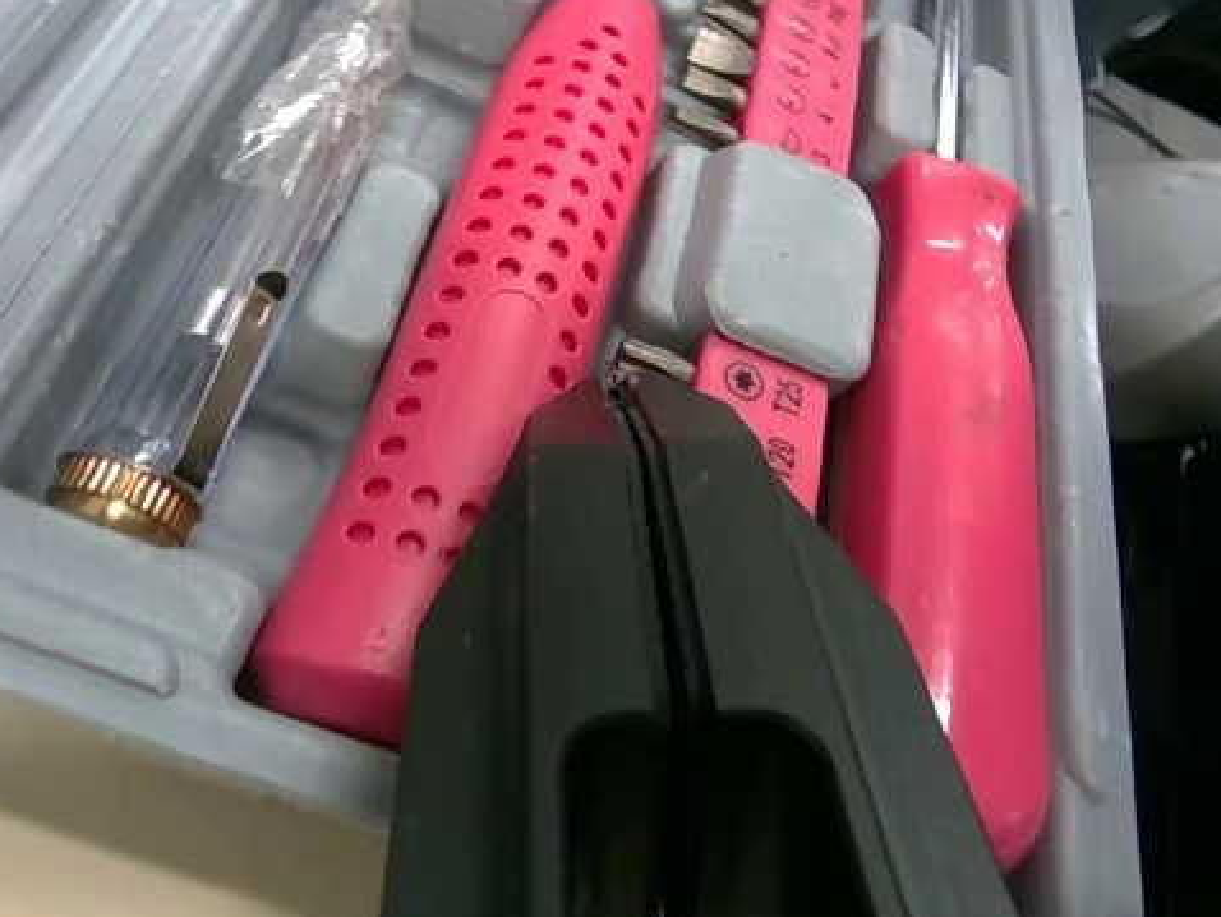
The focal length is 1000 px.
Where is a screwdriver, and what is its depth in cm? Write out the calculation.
Position in the image: (501, 328)
Edges: (437, 233), (606, 306)
Apparent size = sqrt((606 - 437)^2 + (306 - 233)^2) = 184 px
Actual size ≈ 2.0 cm
Depth = focal length * actual size / apparent size = 1000 * 2.0 / 184 = 10.9 cm
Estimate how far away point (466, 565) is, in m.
0.073
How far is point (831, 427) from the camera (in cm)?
11.6
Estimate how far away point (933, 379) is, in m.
0.112
